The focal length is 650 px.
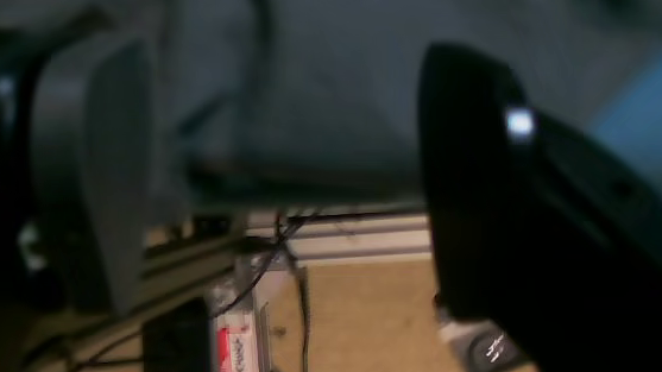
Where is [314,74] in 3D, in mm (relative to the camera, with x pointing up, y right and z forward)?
(32, -5, 186)

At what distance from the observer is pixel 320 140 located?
0.18 meters

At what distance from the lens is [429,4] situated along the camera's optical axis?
193 millimetres

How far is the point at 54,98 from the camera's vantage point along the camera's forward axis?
0.249 ft

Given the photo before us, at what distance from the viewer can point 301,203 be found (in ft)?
0.66

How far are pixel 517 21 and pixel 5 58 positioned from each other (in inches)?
6.87

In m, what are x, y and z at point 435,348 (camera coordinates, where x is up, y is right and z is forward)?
(-0.225, 0.144, 0.960)

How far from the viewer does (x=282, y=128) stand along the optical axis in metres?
0.18

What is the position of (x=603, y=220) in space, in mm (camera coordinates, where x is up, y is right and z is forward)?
(-3, 28, 72)

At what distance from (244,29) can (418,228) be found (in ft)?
2.41

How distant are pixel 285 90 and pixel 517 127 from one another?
11.3cm

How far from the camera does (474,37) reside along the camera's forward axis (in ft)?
0.62

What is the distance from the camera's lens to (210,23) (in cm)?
19.3

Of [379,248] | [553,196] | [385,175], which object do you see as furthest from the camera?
[379,248]

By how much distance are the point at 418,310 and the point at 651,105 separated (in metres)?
0.80

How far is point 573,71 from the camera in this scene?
0.19 metres

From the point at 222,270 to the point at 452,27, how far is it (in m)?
0.73

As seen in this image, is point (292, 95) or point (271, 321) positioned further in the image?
point (271, 321)

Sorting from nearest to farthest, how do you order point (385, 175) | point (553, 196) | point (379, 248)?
point (553, 196) → point (385, 175) → point (379, 248)

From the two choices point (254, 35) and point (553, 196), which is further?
point (254, 35)

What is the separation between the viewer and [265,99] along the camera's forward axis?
18.7cm

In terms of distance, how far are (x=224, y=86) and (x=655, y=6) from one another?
0.12 meters

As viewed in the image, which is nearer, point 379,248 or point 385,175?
point 385,175
